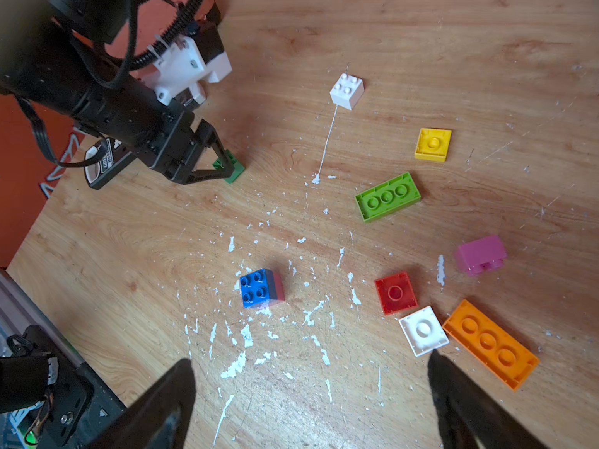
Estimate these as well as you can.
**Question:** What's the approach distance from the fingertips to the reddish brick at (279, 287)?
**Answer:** Estimated 17.4 cm.

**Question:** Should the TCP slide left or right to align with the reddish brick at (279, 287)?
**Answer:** That's left.

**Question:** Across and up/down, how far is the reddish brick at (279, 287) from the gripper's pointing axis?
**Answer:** It's 3.9 cm to the left and 10.7 cm down.

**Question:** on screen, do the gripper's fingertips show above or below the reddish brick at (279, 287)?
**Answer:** In the frame, the gripper's fingertips are below the reddish brick at (279, 287).

